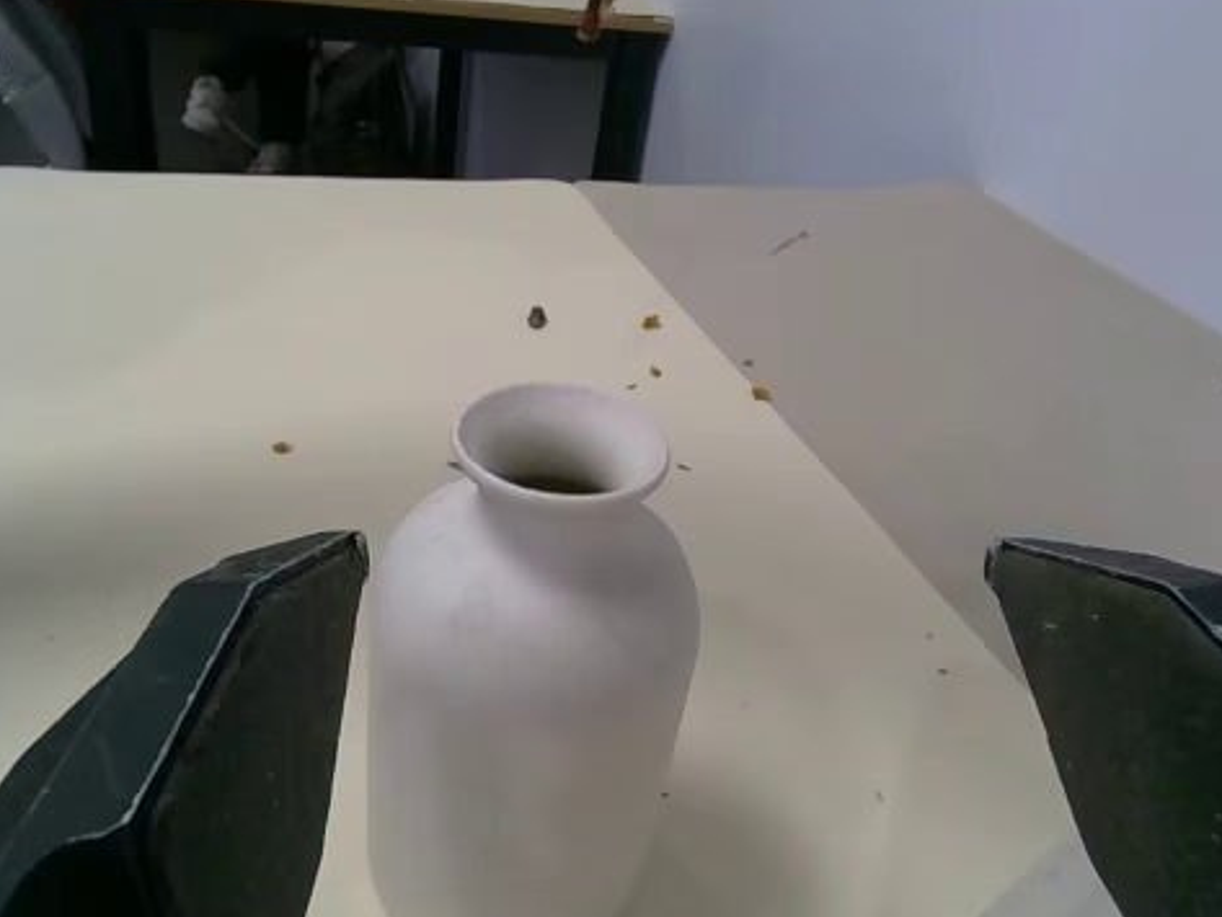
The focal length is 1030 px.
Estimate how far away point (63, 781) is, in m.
0.060
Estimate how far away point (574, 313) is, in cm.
59.5
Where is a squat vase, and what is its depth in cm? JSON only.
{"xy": [530, 698], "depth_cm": 21.0}
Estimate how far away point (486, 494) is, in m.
0.209
